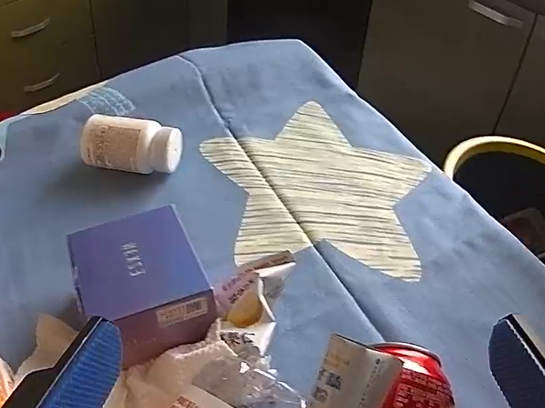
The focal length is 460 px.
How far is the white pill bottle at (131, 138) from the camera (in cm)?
38.2
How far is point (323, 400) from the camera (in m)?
0.183
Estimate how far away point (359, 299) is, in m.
0.319
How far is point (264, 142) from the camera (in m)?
0.433
